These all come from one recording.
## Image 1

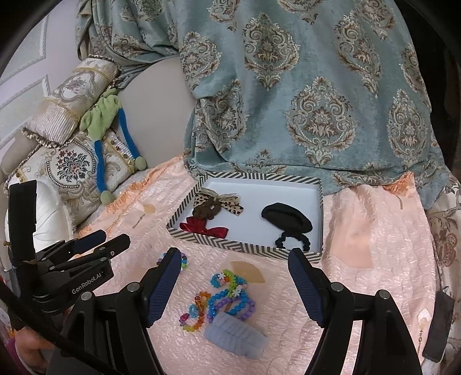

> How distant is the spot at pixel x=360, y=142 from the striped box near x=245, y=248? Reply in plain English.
The distance is about 426mm.
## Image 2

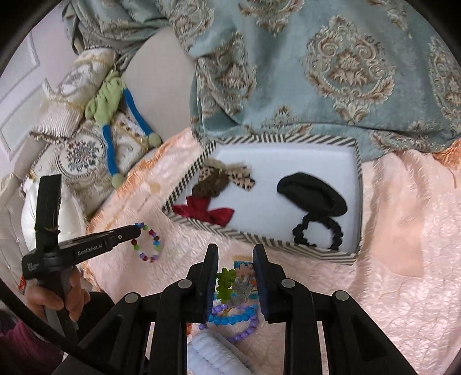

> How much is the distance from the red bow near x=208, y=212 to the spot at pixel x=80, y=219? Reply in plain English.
Somewhere around 521mm.
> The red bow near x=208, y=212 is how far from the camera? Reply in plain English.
The depth is 307mm.
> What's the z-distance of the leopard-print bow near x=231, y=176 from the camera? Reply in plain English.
Its depth is about 344mm.
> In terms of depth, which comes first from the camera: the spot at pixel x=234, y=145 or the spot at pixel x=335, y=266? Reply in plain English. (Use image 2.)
the spot at pixel x=335, y=266
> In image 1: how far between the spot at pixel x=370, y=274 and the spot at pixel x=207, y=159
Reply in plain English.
roughly 578mm
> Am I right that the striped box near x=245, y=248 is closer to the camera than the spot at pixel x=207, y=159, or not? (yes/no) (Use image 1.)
yes
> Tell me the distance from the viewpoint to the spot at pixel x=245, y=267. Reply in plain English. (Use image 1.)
The spot at pixel x=245, y=267 sits about 317mm away.
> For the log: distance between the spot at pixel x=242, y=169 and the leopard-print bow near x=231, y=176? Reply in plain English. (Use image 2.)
Roughly 35mm.
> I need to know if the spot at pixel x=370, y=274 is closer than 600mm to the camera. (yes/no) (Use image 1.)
yes
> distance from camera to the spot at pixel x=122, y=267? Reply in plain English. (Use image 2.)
Somewhere near 302mm.
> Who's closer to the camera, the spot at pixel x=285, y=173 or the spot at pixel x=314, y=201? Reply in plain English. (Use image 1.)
The spot at pixel x=314, y=201, it seems.
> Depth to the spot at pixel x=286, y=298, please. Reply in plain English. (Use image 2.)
It's 72mm away.
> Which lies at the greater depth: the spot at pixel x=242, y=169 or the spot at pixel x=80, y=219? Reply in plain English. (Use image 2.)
It's the spot at pixel x=80, y=219.
